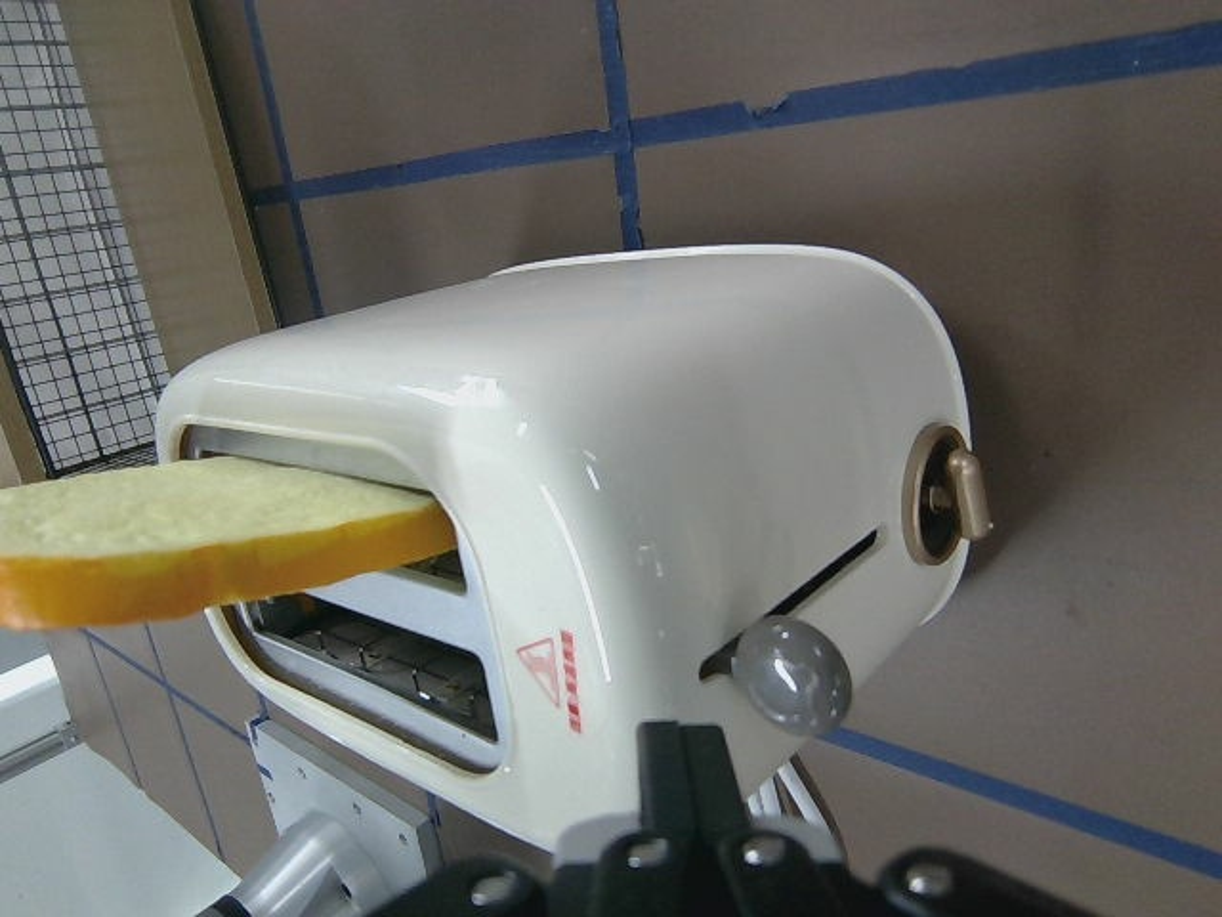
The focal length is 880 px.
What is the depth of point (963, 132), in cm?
25.1
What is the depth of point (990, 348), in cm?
26.6
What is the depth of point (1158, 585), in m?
0.26
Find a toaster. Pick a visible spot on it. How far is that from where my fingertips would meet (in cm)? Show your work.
Where the fingertips would meet: pixel (682, 784), depth ≈ 16.0 cm
Toaster: pixel (680, 447), depth ≈ 18.3 cm
Forward = object depth - fingertip depth = 18.3 - 16.0 = 2.3 cm
Right of the fingertips ≈ 0.1 cm
Down from the fingertips ≈ -6.1 cm
Total distance = √(forward² + right² + down²) = √(2.3² + 0.1² + (-6.1)²) = 6.5 cm
